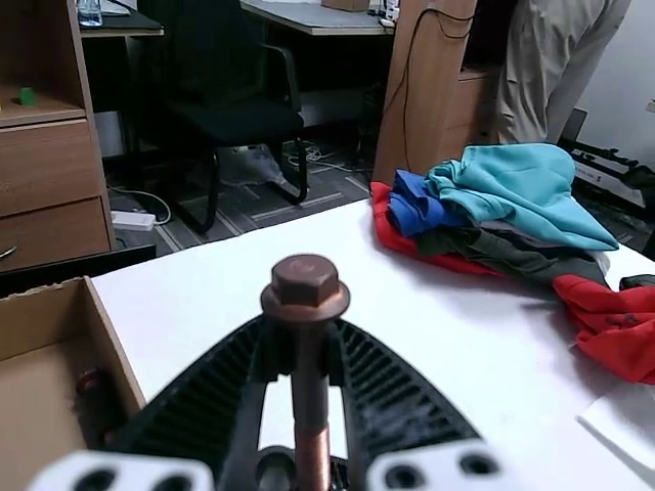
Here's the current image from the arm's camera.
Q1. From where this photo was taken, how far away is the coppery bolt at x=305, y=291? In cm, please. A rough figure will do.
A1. 12 cm

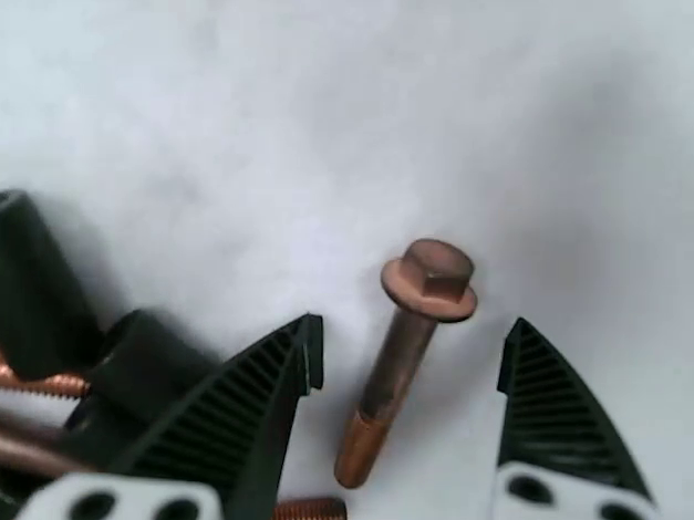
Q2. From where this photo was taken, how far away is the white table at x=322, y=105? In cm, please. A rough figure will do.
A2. 10 cm

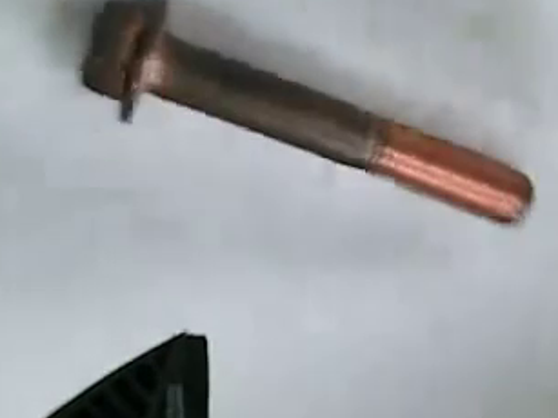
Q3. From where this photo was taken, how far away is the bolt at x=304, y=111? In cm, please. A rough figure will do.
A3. 14 cm

